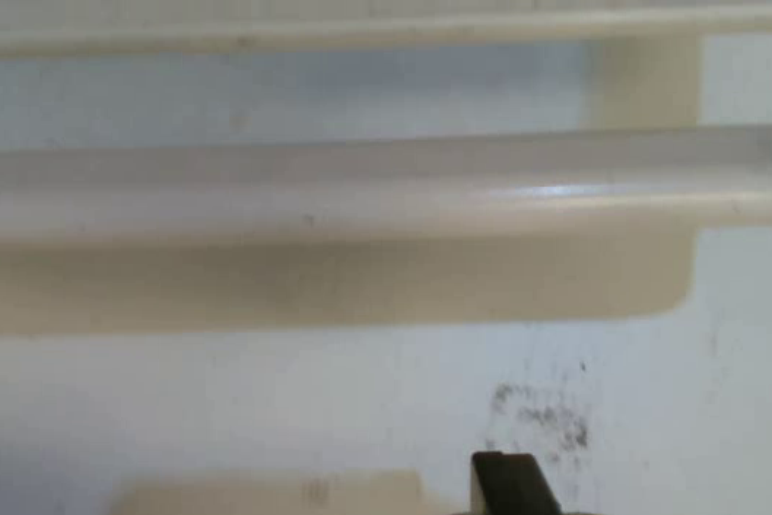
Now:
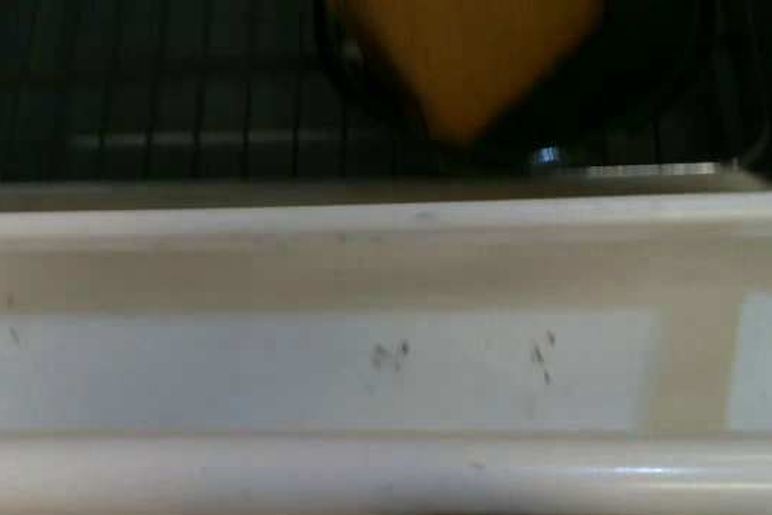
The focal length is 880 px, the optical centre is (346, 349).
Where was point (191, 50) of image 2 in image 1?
out of view
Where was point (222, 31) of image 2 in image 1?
out of view
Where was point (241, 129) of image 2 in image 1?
out of view
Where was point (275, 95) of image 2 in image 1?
out of view
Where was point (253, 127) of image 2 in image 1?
out of view
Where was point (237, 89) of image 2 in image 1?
out of view
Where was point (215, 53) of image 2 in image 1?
out of view
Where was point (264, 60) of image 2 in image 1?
out of view
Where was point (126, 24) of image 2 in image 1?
out of view
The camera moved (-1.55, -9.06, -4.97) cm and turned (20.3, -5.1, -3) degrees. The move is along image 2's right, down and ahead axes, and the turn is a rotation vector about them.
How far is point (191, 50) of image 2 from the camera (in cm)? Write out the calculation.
Same point in image 1: out of view, so can't triangulate
Depth by eye ≈ 47.8 cm
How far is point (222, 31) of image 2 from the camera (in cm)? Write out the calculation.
Same point in image 1: out of view, so can't triangulate
Depth by eye ≈ 47.8 cm
